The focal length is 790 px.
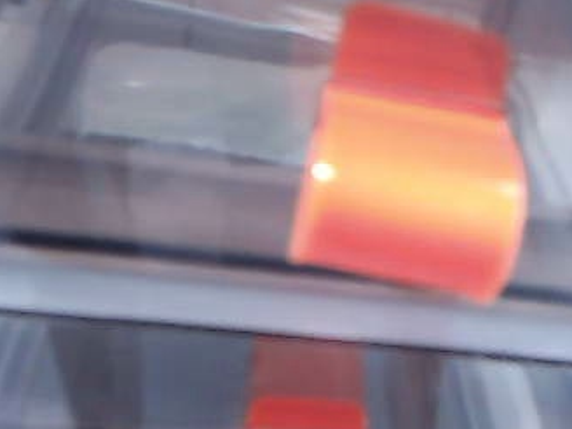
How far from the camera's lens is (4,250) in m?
0.090

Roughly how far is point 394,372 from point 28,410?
0.046 meters

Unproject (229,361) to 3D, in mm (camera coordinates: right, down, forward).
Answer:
(-7, 18, 99)

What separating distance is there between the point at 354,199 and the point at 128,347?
40 millimetres

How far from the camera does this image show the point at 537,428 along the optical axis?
0.108 meters

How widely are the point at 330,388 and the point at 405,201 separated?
0.039m

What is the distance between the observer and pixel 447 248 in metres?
0.073

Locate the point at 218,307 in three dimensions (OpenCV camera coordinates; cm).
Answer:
(-0.8, 1.1, 9.3)

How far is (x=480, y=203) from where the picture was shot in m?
0.072

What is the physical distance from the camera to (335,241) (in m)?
0.074

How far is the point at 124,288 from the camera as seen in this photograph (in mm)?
92

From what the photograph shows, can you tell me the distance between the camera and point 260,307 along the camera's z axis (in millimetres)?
93

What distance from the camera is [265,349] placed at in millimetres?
97

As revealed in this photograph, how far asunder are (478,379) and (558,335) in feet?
0.040

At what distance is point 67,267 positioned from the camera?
9.0 cm

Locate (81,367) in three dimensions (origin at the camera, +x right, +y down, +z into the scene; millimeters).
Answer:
(-25, 19, 98)

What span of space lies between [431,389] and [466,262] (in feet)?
0.117
